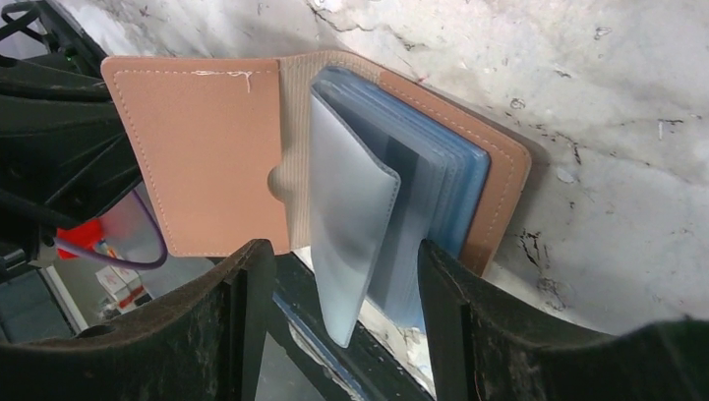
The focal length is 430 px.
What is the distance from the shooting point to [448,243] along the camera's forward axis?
0.456ft

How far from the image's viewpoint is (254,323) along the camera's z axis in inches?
4.74

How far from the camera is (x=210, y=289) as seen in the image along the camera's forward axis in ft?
0.317

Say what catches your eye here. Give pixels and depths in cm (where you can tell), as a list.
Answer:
- fanned clear sleeves [373, 200]
- card holder [206, 152]: 16.5 cm

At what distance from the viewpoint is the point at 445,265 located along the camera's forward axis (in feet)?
0.367

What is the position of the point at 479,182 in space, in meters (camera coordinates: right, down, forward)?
(0.036, -0.005, 0.123)

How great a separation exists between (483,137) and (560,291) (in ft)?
0.184

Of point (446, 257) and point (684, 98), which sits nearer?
point (684, 98)

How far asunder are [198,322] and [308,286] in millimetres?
190

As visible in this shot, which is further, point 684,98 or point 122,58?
point 122,58

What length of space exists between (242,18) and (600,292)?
176 millimetres

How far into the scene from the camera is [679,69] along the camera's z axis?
0.087 meters

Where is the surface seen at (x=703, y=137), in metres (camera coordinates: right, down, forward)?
(0.075, -0.014, 0.089)

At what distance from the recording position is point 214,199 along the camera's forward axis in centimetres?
18.0

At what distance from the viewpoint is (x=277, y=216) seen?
18.9cm

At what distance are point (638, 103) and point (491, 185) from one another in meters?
0.042

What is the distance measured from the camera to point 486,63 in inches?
4.61

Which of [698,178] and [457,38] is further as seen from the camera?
[457,38]
